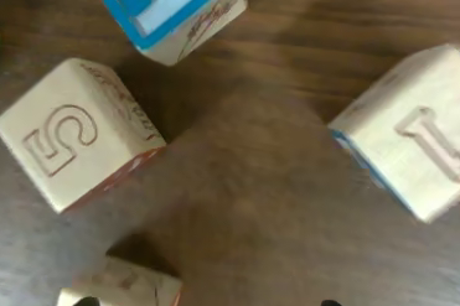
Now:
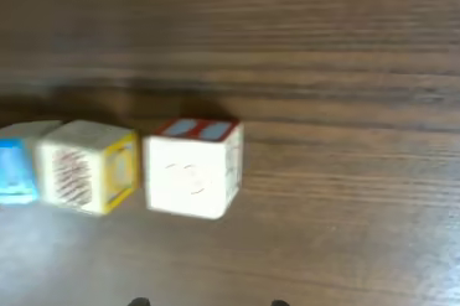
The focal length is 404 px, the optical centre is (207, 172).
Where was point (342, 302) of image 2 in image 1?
out of view
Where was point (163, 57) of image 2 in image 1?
out of view
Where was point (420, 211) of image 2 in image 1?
out of view
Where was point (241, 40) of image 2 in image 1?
out of view
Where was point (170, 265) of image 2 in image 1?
out of view
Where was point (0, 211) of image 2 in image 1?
out of view
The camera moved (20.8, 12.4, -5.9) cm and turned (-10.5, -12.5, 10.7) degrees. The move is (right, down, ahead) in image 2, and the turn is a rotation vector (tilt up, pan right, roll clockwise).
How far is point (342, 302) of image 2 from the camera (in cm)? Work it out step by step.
In image 1: out of view, so can't triangulate
Depth: about 18.7 cm
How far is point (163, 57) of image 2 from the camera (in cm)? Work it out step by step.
In image 1: out of view, so can't triangulate
Depth: about 17.1 cm
